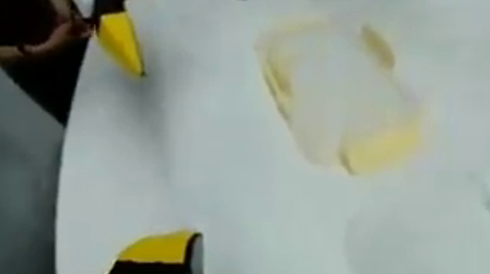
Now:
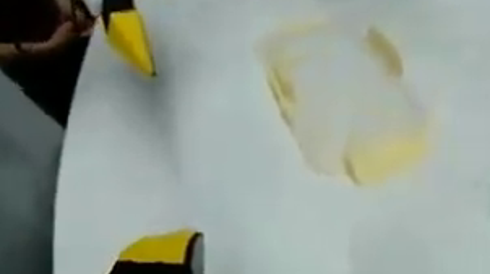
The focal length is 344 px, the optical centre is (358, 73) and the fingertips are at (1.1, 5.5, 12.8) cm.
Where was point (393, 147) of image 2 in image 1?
[387, 139]
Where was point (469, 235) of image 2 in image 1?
[464, 225]
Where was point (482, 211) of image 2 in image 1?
[476, 199]
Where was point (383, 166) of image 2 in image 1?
[378, 157]
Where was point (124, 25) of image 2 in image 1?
[114, 27]
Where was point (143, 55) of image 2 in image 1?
[133, 56]
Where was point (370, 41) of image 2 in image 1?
[364, 39]
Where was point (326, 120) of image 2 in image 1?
[322, 115]
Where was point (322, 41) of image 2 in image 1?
[316, 39]
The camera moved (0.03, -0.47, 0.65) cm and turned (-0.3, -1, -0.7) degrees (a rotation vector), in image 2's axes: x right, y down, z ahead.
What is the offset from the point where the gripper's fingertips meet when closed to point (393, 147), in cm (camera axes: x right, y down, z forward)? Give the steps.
Match in image 1: (387, 139)
Lens distortion: small
Corrected for the turn = (387, 139) rotated by (0.3, 1, 0.7) degrees = (392, 138)
Parallax in y = 138 − 147 = -9 px, too small to triangulate
Depth by eye ≈ 25.5 cm
Right of the camera = (x − centre x) × depth ÷ focal length = (393 − 358) × 25.5 ÷ 344 = 2.6 cm
Down from the camera = (y − centre y) × depth ÷ focal length = (147 − 73) × 25.5 ÷ 344 = 5.5 cm
Offset = (right, down, depth) − fingertips = (2.6, 5.5, 25.5) − (1.1, 5.5, 12.8) = (1.5, 0.0, 12.7) cm
Between the fingers? no
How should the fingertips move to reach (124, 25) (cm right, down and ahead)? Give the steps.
Match in image 1: (114, 27)
Lens distortion: too large to triangulate
Depth by eye ≈ 19.4 cm
Right of the camera ≈ -16.0 cm
Down from the camera ≈ -3.3 cm
Offset = (right, down, depth) − fingertips = (-16.0, -3.3, 19.4) − (1.1, 5.5, 12.8) = (-17.1, -8.8, 6.6) cm
Between the fingers? no
